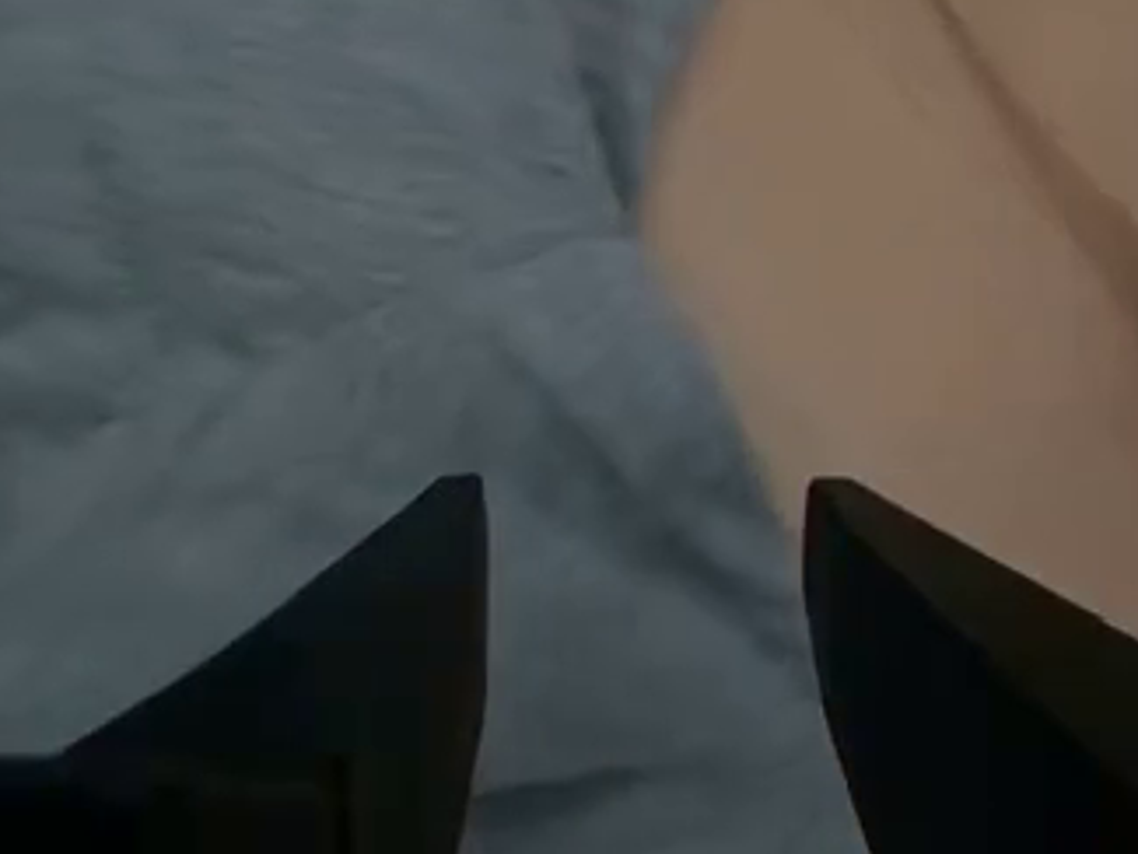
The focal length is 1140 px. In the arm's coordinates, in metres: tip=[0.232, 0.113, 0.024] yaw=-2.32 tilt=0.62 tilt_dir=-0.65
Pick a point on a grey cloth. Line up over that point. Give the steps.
Grey cloth: pixel (54, 43)
Spot straight below the gripper: (645, 543)
Error right in the image ≈ -0.090 m
Error up in the image ≈ 0.076 m
Image right, in the arm's axes = (cos(yaw), sin(yaw)) = (cos(-2.32), sin(-2.32)) = (-0.681, -0.732)
Image up, in the arm's axes = (-sin(yaw), cos(yaw)) = (0.732, -0.681)
Move = error right × image right + error up × image up = -0.090 × (-0.681, -0.732) + 0.076 × (0.732, -0.681) = (0.117, 0.014) m
Goal = tip + move = (0.232, 0.113) + (0.117, 0.014) = (0.349, 0.127) m
Distance to move = √(0.117² + 0.014²) = 0.118 m
Already lined up (within 0.02 m)? 0.118 ≥ 0.02, so no
